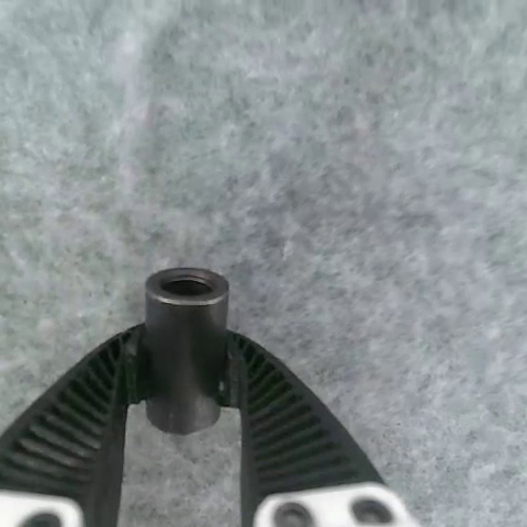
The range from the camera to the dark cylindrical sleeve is 0.11 m.
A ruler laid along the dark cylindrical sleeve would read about 0.04 m.
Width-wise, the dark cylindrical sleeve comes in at 0.02 m.
